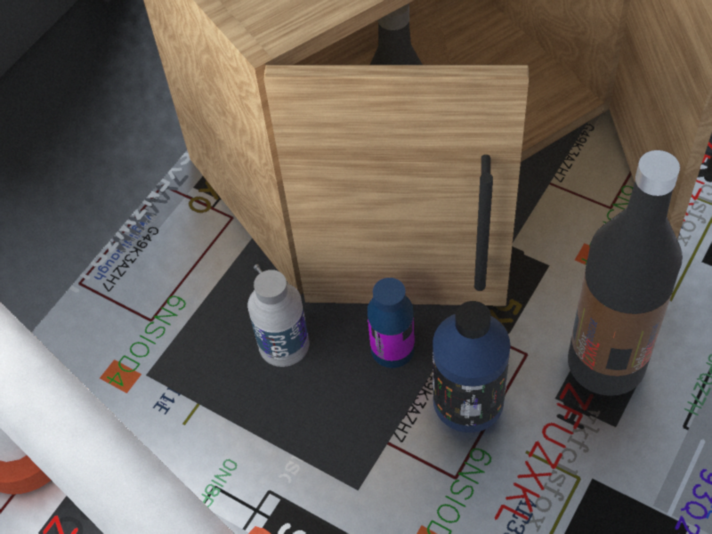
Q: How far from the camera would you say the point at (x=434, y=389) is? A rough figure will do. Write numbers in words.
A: Forty inches
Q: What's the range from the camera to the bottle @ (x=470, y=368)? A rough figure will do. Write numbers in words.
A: Thirty-seven inches
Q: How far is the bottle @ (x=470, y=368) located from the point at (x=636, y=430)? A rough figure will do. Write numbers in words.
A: Eight inches
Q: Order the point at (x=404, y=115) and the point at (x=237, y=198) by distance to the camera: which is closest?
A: The point at (x=404, y=115)
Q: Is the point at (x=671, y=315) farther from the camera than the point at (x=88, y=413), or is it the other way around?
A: The point at (x=671, y=315)
